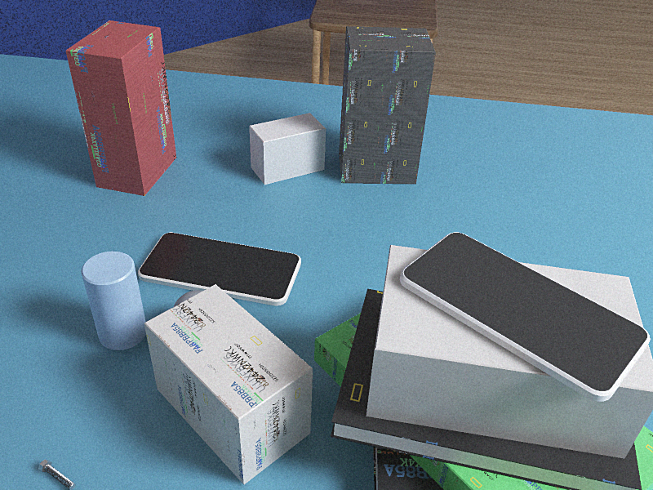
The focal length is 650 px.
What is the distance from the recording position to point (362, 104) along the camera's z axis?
28.35 inches

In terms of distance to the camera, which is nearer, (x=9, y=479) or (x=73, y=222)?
(x=9, y=479)

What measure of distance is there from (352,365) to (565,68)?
3.001 m

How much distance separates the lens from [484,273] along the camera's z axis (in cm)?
43.8

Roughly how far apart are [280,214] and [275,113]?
9.48 inches

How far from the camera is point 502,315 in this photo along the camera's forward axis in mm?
408

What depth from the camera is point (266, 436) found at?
18.20 inches

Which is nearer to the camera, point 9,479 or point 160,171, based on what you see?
point 9,479

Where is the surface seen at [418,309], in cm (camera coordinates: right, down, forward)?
(6.0, 4.2, 42.1)

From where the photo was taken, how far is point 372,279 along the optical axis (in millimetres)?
654

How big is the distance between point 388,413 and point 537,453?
9.9cm

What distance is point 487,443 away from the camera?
42.4 cm

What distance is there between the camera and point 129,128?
69.6 centimetres

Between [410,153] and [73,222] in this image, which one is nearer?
[73,222]

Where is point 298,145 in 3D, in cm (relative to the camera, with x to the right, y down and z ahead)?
(-3.3, -11.7, 76.6)

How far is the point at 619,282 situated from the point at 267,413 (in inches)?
10.22

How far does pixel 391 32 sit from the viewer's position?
0.722m

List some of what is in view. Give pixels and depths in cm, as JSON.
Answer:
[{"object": "cylinder", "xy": [114, 300], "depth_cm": 53.2}]
